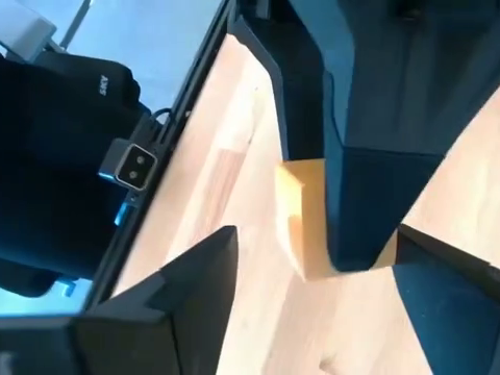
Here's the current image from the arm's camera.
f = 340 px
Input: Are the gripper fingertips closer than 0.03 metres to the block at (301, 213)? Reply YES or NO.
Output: YES
